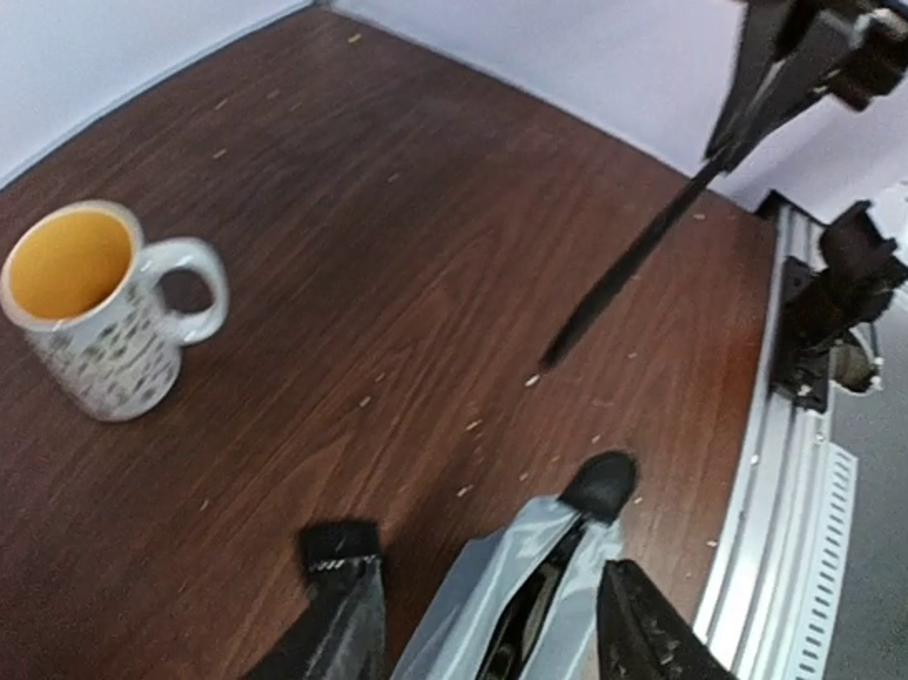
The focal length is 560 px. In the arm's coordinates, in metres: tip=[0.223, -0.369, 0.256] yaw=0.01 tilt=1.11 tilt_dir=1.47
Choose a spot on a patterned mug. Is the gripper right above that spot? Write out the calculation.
Patterned mug: pixel (80, 276)
Going straight down, the gripper lands at: (396, 644)
Error right in the image ≈ -0.225 m
Error up in the image ≈ 0.170 m
Image right, in the arm's axes = (cos(yaw), sin(yaw)) = (cos(0.01), sin(0.01)) = (1.000, 0.010)
Image up, in the arm's axes = (-sin(yaw), cos(yaw)) = (-0.010, 1.000)
Move = error right × image right + error up × image up = -0.225 × (1.000, 0.010) + 0.170 × (-0.010, 1.000) = (-0.227, 0.168) m
Target = tip + move = (0.223, -0.369) + (-0.227, 0.168) = (-0.004, -0.201) m
Distance to move = √((-0.227)² + 0.168²) = 0.282 m
Lined up (within 0.02 m)? 0.282 ≥ 0.02, so no
